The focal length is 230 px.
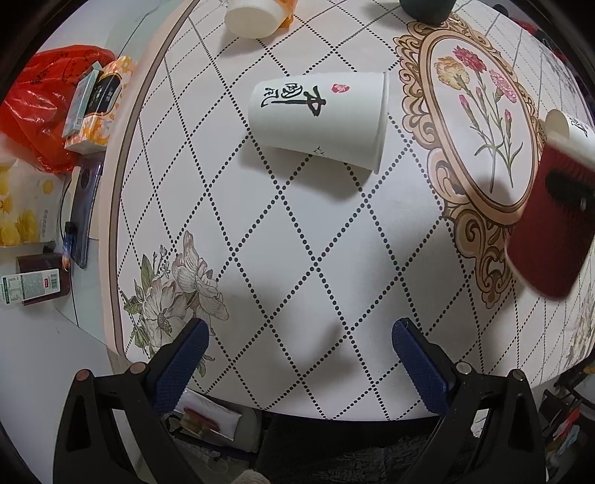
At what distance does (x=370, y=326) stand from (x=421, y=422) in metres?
0.155

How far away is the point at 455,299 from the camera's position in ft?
0.540

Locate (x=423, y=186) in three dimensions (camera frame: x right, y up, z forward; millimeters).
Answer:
(103, 55, 163)

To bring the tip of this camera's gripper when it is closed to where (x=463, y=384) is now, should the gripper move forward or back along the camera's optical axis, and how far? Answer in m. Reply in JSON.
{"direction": "back", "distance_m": 0.077}

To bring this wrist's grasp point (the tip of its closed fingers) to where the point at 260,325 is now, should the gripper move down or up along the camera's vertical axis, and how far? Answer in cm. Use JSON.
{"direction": "down", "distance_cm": 2.9}

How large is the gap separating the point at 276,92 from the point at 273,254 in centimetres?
12.3

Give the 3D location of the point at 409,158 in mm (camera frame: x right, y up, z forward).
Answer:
(93, 79, 163)

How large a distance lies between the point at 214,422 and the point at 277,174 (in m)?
0.724

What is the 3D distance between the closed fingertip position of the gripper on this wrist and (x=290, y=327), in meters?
0.064

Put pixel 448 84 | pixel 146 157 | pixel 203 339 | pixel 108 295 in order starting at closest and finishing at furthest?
1. pixel 203 339
2. pixel 448 84
3. pixel 146 157
4. pixel 108 295

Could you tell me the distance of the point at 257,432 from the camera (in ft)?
1.789

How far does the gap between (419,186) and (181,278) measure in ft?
0.753

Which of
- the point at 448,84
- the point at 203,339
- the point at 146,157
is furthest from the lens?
the point at 146,157

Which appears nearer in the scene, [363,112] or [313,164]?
[363,112]

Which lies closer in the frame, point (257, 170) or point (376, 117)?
point (376, 117)

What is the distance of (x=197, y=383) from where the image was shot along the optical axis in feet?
0.680

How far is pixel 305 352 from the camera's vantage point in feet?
0.613

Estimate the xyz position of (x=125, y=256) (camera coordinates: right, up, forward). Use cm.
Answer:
(-20.4, -0.5, 21.2)

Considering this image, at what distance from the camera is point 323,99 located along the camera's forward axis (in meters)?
0.110

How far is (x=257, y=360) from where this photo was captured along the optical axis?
19.4cm

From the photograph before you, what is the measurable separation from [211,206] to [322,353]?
0.162 metres

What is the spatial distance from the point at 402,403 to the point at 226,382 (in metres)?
0.184

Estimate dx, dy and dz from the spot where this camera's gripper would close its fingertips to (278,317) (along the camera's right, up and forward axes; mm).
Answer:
(-17, -20, 58)

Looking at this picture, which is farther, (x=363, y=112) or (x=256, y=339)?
(x=256, y=339)

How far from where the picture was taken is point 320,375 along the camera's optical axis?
0.611 feet

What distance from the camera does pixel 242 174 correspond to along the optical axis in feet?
0.605

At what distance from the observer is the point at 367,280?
176mm
